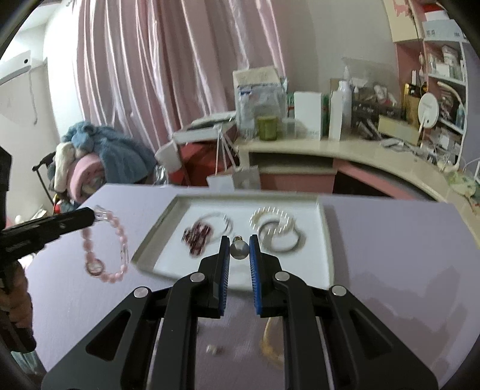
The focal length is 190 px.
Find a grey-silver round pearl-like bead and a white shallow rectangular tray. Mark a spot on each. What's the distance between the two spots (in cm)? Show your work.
Grey-silver round pearl-like bead: at (239, 249), depth ≈ 12.0 cm
White shallow rectangular tray: at (325, 240), depth ≈ 25.4 cm
Offset in the image plane ≈ 13.4 cm
Depth offset = 25.4 - 12.0 = 13.4 cm
Total distance = √(offset in the image plane² + depth offset²) = √(13.4² + 13.4²) = 19.0 cm
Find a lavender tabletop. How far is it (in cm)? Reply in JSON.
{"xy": [390, 255], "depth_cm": 21.0}
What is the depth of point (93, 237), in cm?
34.4
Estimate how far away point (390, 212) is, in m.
0.280
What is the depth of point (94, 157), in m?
0.795
